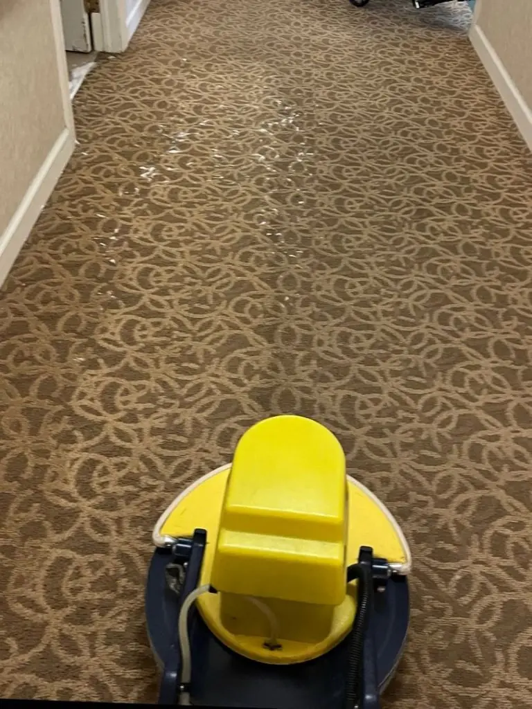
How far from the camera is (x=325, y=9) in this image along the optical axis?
11.7 ft

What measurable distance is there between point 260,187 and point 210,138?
352mm

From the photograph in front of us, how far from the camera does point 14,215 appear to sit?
188 centimetres

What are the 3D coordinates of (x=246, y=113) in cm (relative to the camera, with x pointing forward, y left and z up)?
(263, 7, 87)

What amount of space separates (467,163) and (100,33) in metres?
1.56

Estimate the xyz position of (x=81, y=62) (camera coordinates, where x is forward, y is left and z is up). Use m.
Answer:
(2.88, 0.73, 1.16)

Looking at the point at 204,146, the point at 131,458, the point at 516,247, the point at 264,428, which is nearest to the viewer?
the point at 264,428

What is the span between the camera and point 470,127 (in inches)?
103

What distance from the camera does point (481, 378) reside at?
1.63 meters

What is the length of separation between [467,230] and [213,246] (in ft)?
2.41

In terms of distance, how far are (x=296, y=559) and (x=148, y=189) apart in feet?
5.19

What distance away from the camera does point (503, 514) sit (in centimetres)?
136

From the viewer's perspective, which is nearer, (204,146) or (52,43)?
(52,43)

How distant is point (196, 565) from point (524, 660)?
0.55 m

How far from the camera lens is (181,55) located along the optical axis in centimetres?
302

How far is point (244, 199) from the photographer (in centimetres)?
218

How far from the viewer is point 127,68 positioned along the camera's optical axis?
287 cm

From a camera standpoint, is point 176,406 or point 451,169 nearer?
point 176,406

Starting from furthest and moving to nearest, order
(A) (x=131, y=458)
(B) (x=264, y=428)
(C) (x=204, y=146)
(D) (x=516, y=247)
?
(C) (x=204, y=146), (D) (x=516, y=247), (A) (x=131, y=458), (B) (x=264, y=428)

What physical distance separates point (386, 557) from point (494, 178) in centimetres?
160

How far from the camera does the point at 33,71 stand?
1.93 metres

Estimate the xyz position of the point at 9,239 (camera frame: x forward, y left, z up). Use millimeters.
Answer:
(1825, 643, 289)

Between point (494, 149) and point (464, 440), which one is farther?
point (494, 149)
